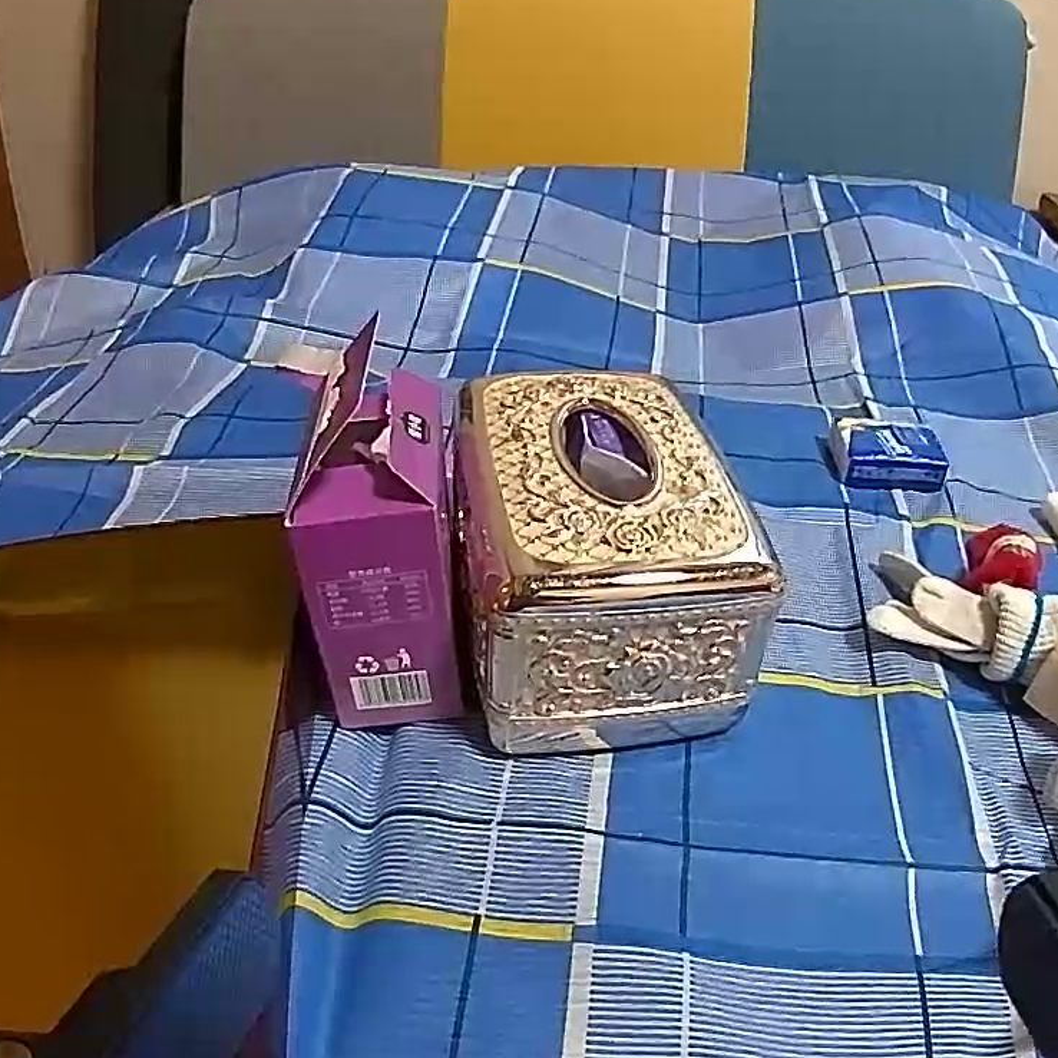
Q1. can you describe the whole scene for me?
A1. an opened purple carton stands next to a shiny, ornate box with an oval opening on blue checked fabric. off to the right there's a small blue packet and a white-gloved hand near something red. a padded panel in grey, yellow and blue is at the back.

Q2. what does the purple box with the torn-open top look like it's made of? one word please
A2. cardboard

Q3. will need to grip the ornate silver tissue box at (614, 561), how wide is it
A3. Best guess: 12.4 cm.

Q4. Measure the straight-line distance from the purple carton at (377, 575) to the ornate silver tissue box at (614, 561).
A4. About 9.5 cm, straight-line.

Q5. Tell me if the purple carton at (377, 575) would slide into a 2.9 cm opening without touching the sides. Yes or no?
A5. No

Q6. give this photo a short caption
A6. boxes on a plaid-covered bed

